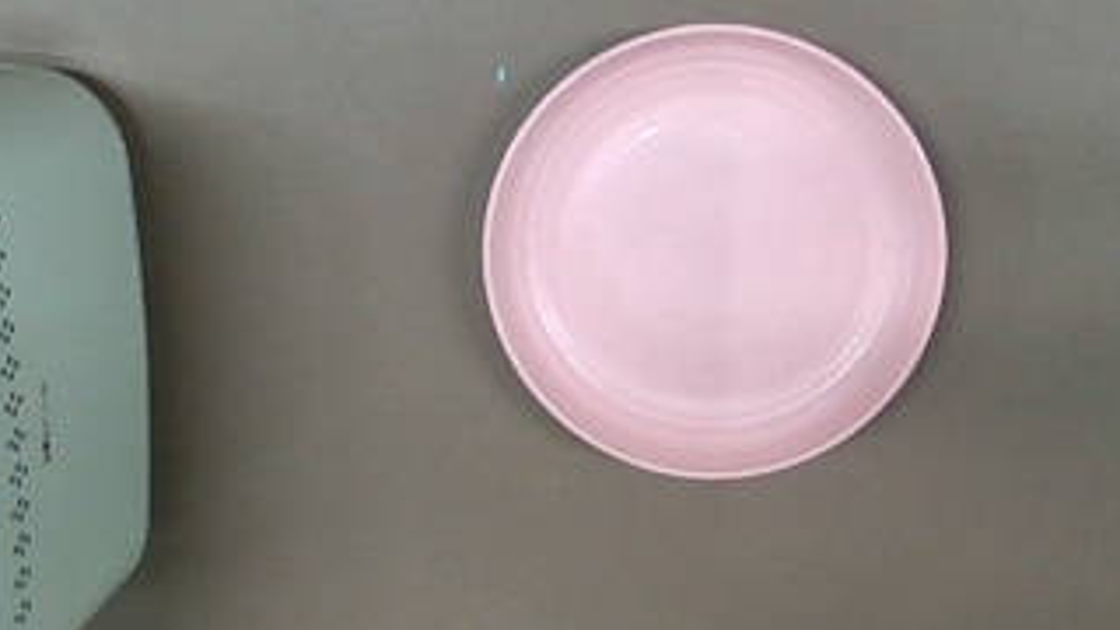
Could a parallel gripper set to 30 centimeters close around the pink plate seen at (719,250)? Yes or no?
Yes
